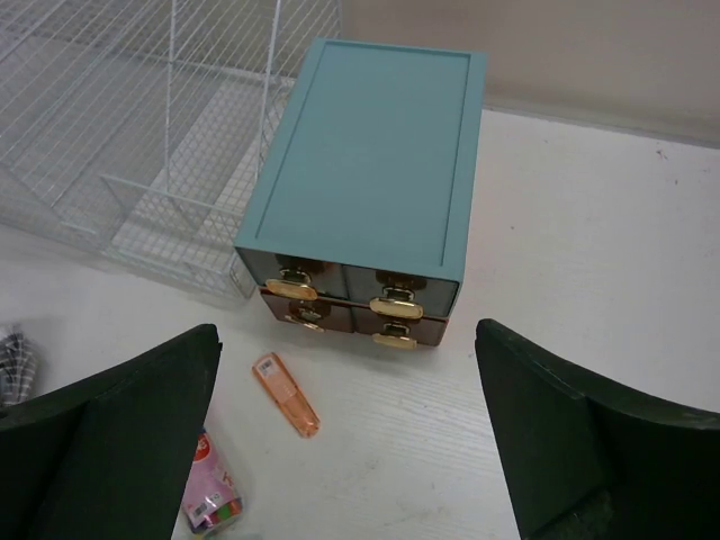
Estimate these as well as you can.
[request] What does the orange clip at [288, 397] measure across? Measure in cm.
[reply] about 2.5 cm
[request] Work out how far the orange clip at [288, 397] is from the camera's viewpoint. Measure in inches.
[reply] about 15.7 in
